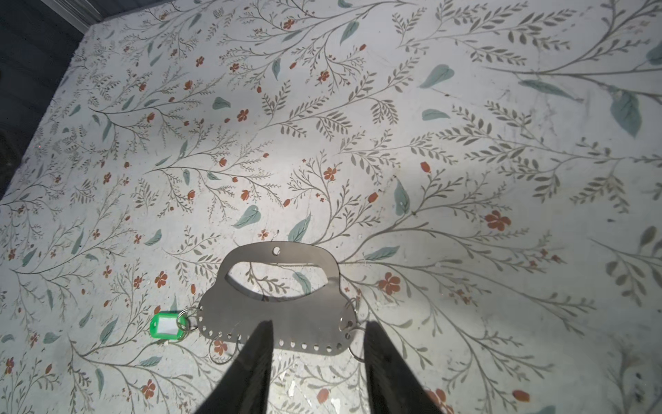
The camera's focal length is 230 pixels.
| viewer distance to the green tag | 23 cm |
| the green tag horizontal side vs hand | left |
